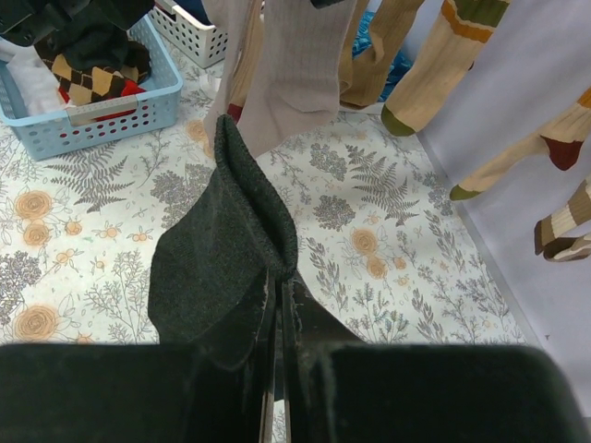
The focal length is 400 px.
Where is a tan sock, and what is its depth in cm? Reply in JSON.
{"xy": [437, 66], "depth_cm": 52.6}
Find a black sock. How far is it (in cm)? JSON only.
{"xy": [233, 239], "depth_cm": 15.5}
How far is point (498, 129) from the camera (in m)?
0.576
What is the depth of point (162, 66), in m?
0.549
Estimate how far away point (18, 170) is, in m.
0.496
